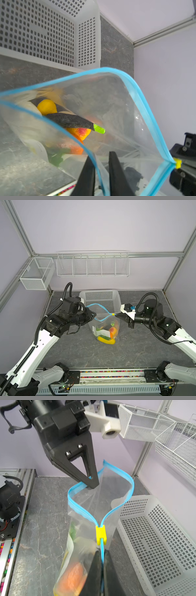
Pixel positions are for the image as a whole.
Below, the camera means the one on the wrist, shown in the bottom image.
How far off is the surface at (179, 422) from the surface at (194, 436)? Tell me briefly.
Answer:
Straight line: 9.3 centimeters.
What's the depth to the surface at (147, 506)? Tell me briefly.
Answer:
Maybe 55.6 centimeters.
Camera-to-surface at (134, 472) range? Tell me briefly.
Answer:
Close to 87.7 centimeters.
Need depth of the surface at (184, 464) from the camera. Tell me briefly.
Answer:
Roughly 39.2 centimeters.
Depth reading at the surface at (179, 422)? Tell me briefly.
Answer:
It's about 49.4 centimeters away.
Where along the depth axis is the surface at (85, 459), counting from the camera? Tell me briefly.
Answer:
About 19.5 centimeters.
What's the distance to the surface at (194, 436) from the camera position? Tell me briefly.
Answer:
I'd estimate 46.9 centimeters.
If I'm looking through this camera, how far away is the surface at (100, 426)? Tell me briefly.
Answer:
It's 19.6 centimeters away.
